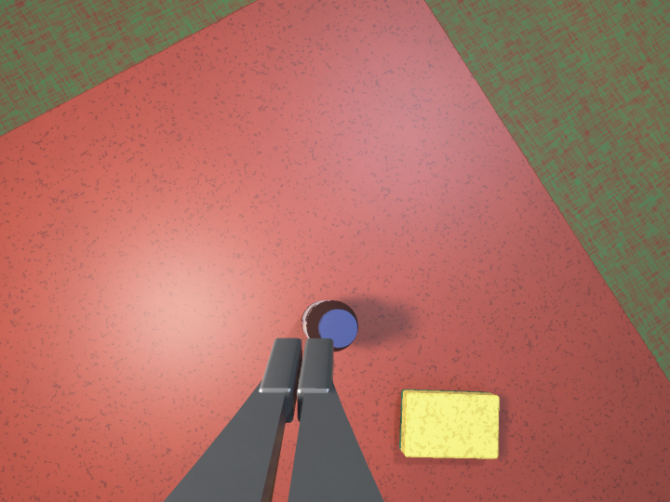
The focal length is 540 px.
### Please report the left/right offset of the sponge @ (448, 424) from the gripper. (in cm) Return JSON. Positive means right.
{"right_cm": 11.6}

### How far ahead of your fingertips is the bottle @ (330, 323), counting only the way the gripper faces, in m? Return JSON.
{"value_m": 0.271}

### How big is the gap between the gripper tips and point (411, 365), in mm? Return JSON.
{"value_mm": 449}

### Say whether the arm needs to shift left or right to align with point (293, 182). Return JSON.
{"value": "left"}

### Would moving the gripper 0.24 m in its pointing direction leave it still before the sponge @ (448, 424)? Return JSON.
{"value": true}

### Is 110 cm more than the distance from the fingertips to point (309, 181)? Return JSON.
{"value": true}

